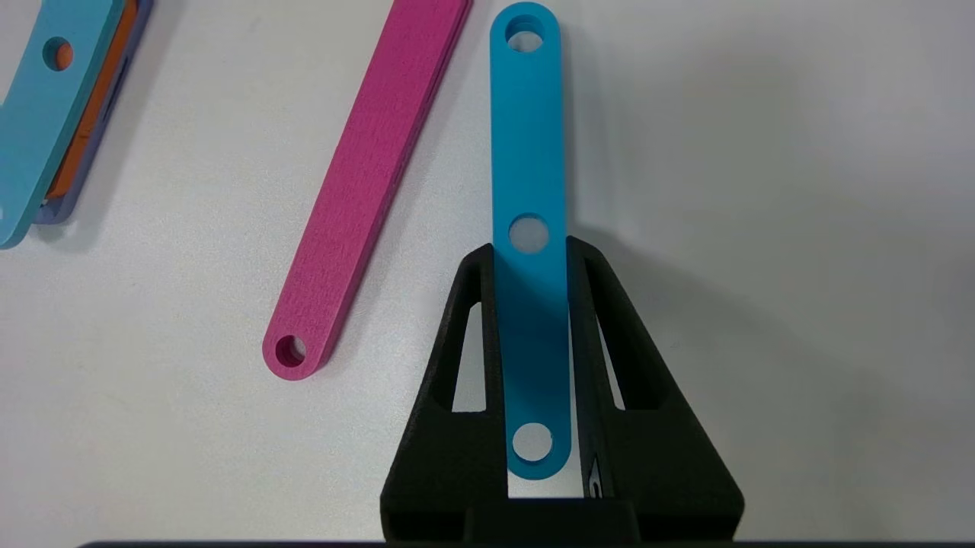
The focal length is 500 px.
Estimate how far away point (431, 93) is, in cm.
13.8
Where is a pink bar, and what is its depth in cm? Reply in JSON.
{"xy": [323, 253], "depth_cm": 13.8}
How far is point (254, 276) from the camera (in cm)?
14.7
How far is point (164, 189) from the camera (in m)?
0.149
